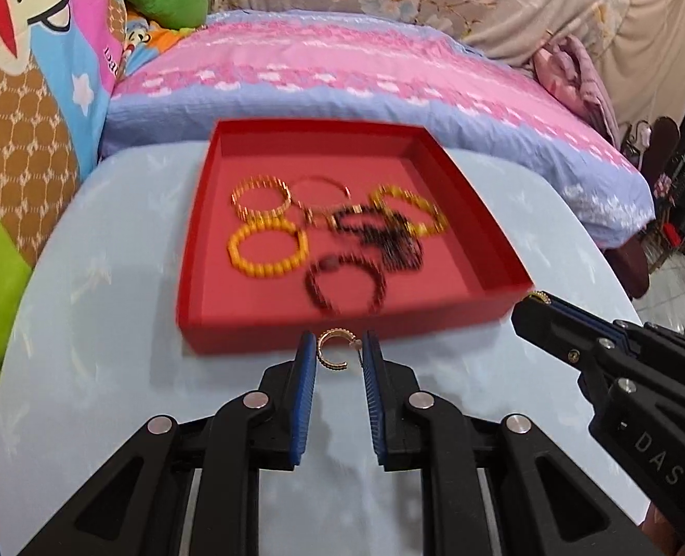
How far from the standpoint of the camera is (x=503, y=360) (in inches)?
8.83

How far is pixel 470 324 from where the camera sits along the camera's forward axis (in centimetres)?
23.2

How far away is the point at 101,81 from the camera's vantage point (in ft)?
0.955

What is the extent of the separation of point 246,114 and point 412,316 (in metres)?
0.346

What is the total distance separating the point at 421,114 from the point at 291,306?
1.163 ft

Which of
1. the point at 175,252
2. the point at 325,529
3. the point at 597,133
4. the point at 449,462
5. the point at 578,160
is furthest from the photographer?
the point at 597,133

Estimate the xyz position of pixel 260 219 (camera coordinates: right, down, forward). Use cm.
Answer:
(-7.2, -5.0, 26.9)

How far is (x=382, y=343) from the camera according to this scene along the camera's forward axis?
22.0cm

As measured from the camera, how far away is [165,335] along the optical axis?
0.649ft

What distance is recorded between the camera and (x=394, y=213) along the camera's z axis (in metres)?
0.288

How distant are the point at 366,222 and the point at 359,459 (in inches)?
7.90

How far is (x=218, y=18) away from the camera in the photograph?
2.294 ft

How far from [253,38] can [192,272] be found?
67.9 cm

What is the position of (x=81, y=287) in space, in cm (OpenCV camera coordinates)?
(-21.7, 1.2, 20.1)

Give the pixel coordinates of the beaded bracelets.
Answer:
(268, 247)

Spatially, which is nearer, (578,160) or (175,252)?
(175,252)

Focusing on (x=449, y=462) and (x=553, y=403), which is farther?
(x=553, y=403)

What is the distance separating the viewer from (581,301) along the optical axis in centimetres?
27.3

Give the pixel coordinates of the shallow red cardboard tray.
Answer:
(213, 168)
